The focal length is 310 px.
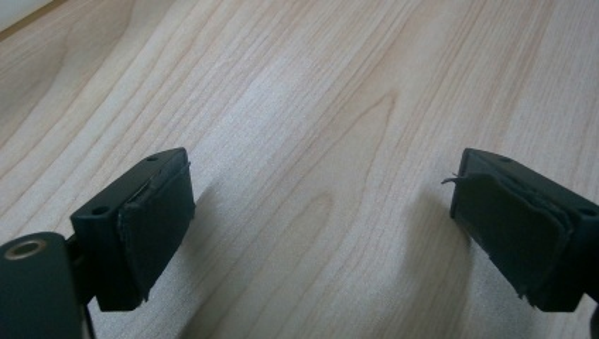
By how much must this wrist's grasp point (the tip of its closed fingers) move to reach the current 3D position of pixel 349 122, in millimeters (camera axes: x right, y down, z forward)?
(9, -19, 2)

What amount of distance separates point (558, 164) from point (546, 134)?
12 mm

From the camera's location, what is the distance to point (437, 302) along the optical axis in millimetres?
88

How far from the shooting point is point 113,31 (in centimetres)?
13.2

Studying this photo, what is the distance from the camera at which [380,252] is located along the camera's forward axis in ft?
0.31

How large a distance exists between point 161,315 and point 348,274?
55 millimetres

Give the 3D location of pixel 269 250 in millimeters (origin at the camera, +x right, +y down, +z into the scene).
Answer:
(-9, 25, 95)

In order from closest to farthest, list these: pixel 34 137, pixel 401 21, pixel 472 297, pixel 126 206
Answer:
pixel 126 206
pixel 472 297
pixel 34 137
pixel 401 21

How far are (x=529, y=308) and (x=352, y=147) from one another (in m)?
0.07

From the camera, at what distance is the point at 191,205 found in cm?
9.6

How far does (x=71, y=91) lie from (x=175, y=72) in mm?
41

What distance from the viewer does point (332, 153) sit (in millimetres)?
108

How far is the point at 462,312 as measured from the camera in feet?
0.29

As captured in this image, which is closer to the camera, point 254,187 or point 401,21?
point 254,187

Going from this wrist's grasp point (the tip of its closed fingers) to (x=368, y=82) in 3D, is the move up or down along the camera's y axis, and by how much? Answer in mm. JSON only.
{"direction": "up", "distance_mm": 36}

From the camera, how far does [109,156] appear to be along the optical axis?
0.11 m

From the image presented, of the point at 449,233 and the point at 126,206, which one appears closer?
the point at 126,206

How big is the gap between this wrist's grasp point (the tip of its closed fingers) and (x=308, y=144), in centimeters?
1.3

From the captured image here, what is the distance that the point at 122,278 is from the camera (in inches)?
2.31

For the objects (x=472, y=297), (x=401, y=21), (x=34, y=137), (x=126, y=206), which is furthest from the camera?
(x=401, y=21)

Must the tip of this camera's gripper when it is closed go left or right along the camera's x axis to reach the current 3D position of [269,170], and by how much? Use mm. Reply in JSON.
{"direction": "left", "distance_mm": 20}

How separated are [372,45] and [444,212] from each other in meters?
0.07

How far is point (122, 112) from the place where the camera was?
0.378ft

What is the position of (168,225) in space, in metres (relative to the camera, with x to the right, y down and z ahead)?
(-0.032, 0.014, 0.075)

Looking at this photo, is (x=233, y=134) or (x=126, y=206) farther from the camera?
(x=233, y=134)

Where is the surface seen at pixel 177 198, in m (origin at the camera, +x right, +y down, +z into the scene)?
(-0.032, 0.007, 0.080)

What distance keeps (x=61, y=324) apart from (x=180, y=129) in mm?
79
